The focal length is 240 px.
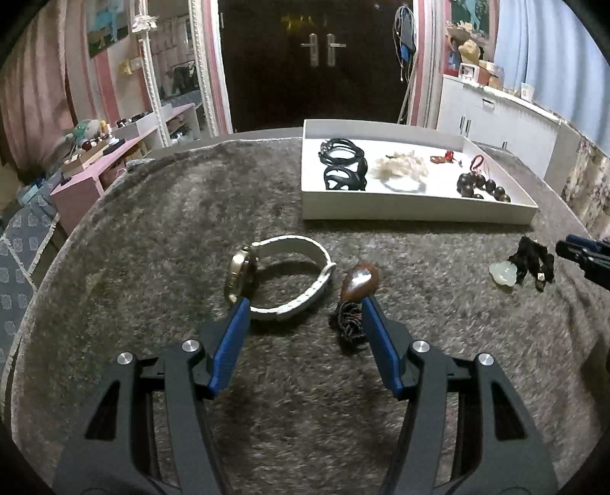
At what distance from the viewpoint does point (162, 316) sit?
0.156 metres

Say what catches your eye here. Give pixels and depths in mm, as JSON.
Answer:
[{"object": "watch", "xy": [280, 278], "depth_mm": 183}]

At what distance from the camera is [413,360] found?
2.63 inches

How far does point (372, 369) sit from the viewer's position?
4.98 inches

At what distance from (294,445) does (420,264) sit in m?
0.170

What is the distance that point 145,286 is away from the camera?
0.573 feet

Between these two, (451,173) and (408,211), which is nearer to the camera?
(408,211)

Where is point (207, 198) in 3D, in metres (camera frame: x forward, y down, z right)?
(0.266, -0.054, -0.118)

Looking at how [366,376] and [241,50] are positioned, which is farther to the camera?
[241,50]

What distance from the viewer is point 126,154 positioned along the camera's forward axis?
1.040m

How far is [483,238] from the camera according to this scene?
208mm

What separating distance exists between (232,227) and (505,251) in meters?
0.300

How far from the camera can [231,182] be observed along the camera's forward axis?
29.0 centimetres

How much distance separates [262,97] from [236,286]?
5.905 ft

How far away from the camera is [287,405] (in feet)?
0.371

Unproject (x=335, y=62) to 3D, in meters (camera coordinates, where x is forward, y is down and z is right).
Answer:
(1.344, -1.329, 0.225)

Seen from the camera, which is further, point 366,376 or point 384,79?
point 384,79

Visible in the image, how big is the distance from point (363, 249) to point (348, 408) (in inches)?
5.20
